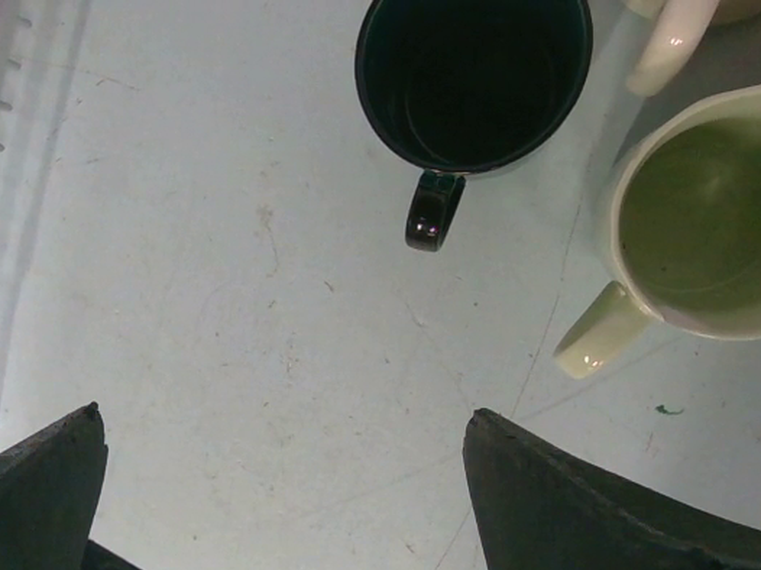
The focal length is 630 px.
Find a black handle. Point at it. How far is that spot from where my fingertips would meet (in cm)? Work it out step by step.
Where the fingertips would meet: at (283, 418), depth: about 14.9 cm
Black handle: at (440, 187), depth: about 26.3 cm
Forward = object depth - fingertip depth = 26.3 - 14.9 = 11.4 cm
Right of the fingertips: about 6.5 cm
Down from the fingertips: about -8.5 cm
Distance = sqrt(forward^2 + right^2 + down^2) = sqrt(11.4^2 + 6.5^2 + (-8.5)^2) = 15.6 cm
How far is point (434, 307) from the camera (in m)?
0.344
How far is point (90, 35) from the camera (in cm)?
38.3
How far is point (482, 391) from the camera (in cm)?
34.3
